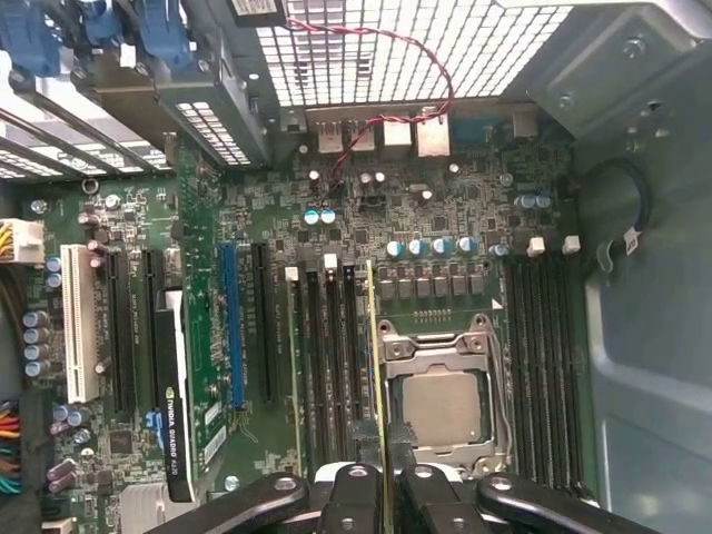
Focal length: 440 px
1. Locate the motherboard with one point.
column 367, row 213
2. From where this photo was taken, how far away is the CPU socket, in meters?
0.246 m
